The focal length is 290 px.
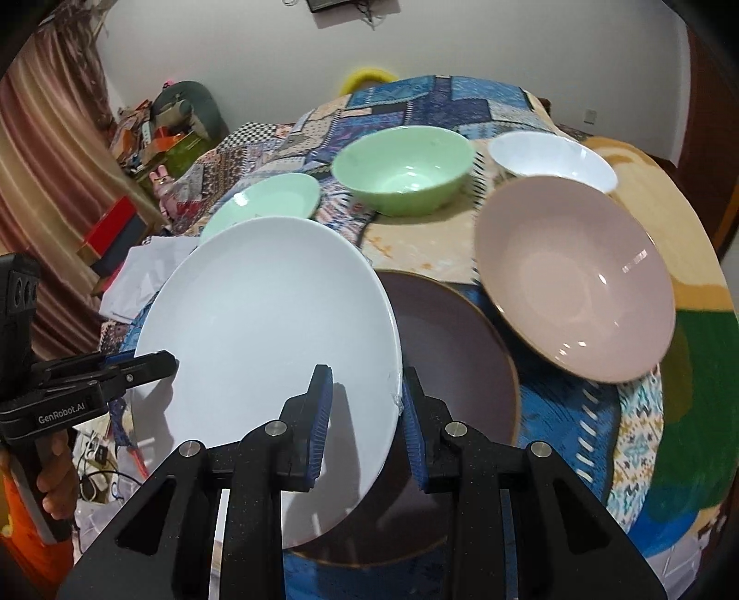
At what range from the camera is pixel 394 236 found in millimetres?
242

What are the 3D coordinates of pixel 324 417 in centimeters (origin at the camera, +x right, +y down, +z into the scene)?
(-1.3, 4.0, 9.6)

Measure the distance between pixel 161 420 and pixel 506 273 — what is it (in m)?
0.265

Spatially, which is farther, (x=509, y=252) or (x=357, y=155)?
(x=357, y=155)

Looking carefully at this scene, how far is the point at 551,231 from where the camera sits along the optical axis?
0.598ft

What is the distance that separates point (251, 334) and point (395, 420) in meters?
0.104

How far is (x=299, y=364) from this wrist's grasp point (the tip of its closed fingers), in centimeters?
3.9

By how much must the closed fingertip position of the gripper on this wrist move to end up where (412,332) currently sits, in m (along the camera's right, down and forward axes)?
(0.031, -0.020, 0.051)

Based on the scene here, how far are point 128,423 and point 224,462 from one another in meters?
0.264

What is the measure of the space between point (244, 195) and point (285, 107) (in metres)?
1.351

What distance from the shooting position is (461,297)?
0.173m

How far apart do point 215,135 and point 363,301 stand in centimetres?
177.9

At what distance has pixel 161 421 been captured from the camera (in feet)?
0.493

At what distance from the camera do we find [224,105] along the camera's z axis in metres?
1.262

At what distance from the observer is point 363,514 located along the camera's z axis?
0.400 ft

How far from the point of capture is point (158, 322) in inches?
6.88

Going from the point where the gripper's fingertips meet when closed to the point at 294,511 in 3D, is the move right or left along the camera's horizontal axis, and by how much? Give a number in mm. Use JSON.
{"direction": "left", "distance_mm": 31}

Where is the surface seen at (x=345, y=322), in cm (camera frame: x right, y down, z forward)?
(-0.8, 0.8, 13.9)

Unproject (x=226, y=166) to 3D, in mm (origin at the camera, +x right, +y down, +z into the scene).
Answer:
(-484, -503, 853)

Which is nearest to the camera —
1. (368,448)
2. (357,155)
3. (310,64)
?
(368,448)

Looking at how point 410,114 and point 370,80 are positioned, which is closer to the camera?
point 410,114

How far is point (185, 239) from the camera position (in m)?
0.634

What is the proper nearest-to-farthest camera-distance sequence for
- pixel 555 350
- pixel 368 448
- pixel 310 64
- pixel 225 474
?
pixel 225 474 < pixel 368 448 < pixel 555 350 < pixel 310 64

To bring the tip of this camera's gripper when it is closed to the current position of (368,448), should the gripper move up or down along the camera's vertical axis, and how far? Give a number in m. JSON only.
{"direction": "down", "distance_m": 0.021}

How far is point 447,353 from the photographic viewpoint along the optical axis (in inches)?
6.39

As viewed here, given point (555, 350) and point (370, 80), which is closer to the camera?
point (555, 350)

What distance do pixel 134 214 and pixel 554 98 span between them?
2116mm
